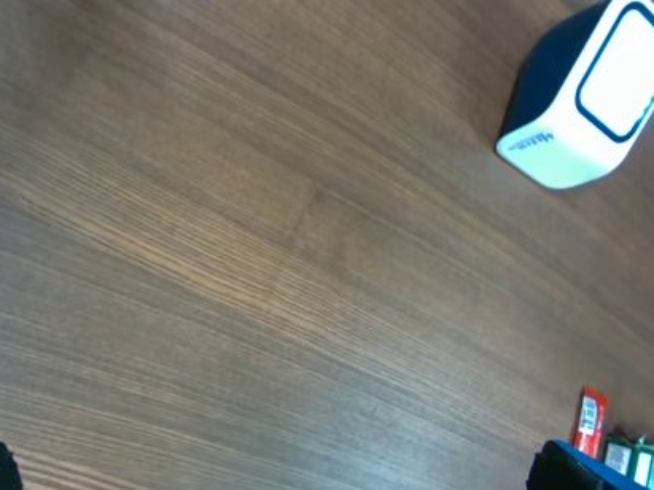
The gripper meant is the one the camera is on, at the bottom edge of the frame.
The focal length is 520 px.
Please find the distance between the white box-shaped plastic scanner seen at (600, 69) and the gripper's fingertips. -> approx. 41 cm
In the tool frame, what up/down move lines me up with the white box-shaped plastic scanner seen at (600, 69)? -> up 5 cm
